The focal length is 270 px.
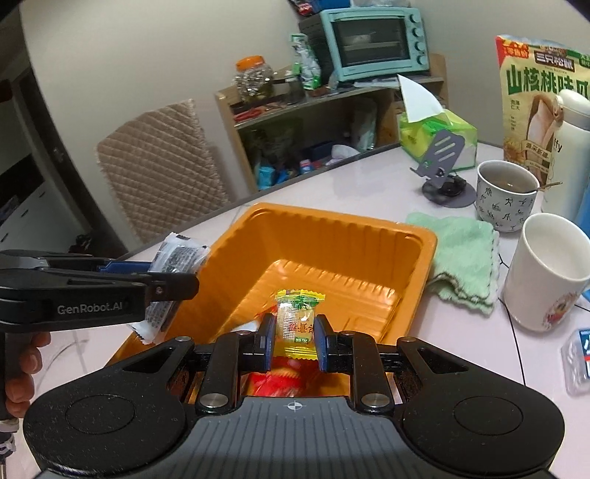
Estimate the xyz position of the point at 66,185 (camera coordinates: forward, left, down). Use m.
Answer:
(2.162, 2.475, -0.749)

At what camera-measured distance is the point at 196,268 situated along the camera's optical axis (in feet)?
0.661

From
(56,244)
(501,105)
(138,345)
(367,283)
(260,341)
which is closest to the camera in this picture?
(260,341)

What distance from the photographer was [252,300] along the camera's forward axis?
0.307 m

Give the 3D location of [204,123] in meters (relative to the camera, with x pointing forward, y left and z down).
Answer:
(1.067, 0.394, -0.577)

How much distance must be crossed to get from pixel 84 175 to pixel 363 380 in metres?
1.426

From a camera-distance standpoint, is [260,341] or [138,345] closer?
[260,341]

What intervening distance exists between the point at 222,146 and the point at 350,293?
1.095 m

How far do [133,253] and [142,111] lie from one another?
2.774 ft

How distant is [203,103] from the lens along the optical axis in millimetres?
1009

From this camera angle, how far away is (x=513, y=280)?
189 mm

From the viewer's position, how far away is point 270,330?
110mm

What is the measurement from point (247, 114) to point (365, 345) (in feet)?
2.871

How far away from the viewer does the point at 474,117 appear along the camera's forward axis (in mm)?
820

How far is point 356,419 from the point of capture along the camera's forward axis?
5.1 centimetres

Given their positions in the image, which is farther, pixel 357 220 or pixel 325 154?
pixel 325 154

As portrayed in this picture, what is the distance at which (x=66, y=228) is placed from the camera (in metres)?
2.178

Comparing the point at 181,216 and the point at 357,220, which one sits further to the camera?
the point at 181,216

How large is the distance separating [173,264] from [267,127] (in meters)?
1.119

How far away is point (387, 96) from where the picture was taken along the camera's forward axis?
865 millimetres

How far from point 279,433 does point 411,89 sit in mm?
505

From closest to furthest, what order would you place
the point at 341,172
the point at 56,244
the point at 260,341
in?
the point at 260,341 < the point at 341,172 < the point at 56,244

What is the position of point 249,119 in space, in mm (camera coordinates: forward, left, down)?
(772, 138, -416)
